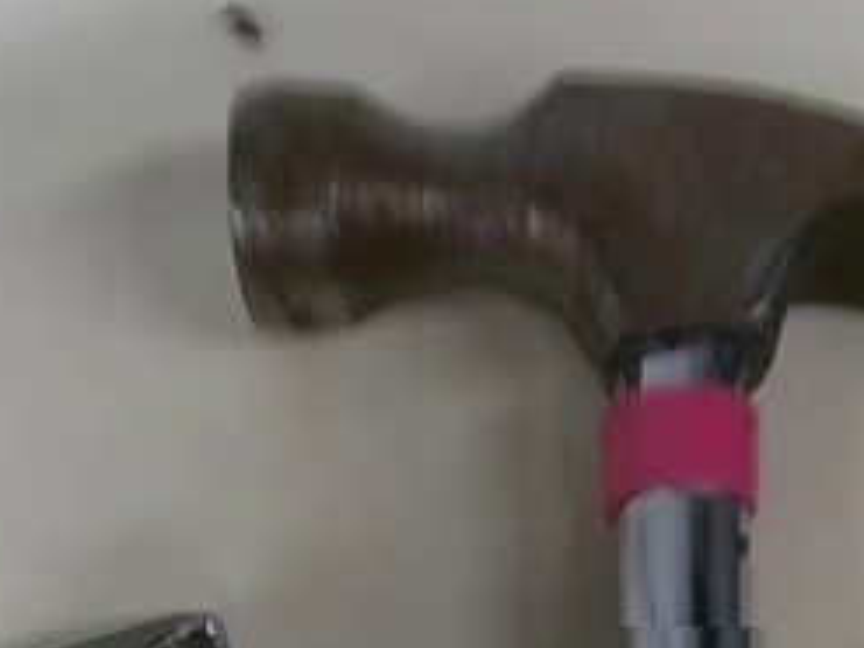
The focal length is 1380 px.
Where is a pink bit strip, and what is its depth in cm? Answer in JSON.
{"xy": [669, 439], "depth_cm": 10.0}
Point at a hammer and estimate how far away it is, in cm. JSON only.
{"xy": [659, 211], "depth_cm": 10.9}
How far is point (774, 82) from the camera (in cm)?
13.3
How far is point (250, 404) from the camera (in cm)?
11.8
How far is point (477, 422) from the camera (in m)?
0.118
